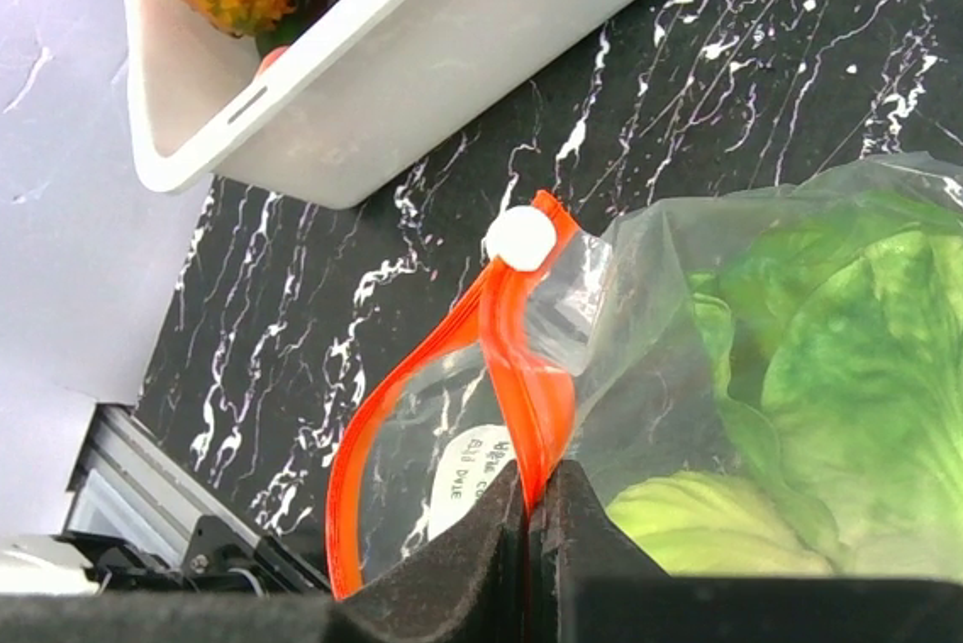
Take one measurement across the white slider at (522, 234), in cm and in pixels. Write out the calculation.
Actual size ≈ 1.6 cm
Edge pixels: (507, 265), (535, 209)
Size in the image = √((535 − 507)² + (265 − 209)²) = 63 px
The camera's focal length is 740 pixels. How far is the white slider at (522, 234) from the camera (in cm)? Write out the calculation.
Distance from the camera = focal length × actual size ÷ size in the image = 740 × 1.6 ÷ 63 = 18.8 cm
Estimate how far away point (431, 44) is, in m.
0.415
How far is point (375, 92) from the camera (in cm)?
43.4
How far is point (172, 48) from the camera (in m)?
0.497
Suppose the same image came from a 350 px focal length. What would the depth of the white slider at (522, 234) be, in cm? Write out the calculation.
Distance from the camera = focal length × actual size ÷ size in the image = 350 × 1.6 ÷ 63 = 8.9 cm
